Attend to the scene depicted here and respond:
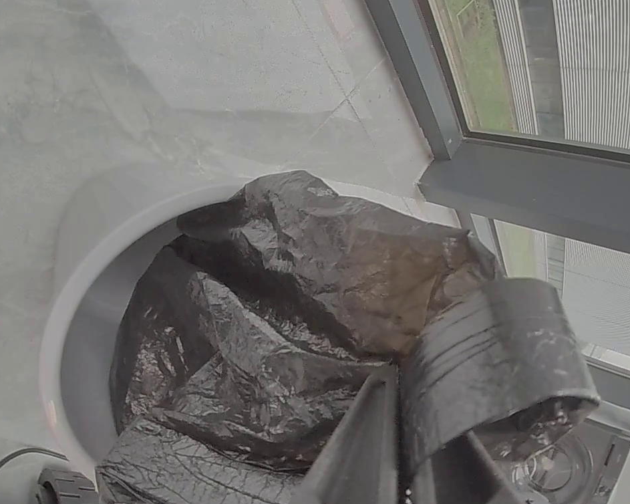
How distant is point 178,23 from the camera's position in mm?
320

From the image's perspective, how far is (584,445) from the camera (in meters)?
1.345

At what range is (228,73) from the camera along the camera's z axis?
0.378 m

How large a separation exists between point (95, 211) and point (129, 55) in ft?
0.523

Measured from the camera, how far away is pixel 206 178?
413 millimetres

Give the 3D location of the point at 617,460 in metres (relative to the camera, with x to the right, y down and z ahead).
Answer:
(1.384, 1.121, 1.186)

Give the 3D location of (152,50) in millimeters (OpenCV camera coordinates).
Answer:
(-178, -197, 316)

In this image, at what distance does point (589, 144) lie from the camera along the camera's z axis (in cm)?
48.8

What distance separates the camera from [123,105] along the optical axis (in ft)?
1.057

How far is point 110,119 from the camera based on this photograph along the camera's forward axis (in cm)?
32.0

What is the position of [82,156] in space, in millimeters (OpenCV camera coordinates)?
(-235, -84, 315)

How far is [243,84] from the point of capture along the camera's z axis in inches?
15.48

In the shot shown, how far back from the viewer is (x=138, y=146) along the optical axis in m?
0.348
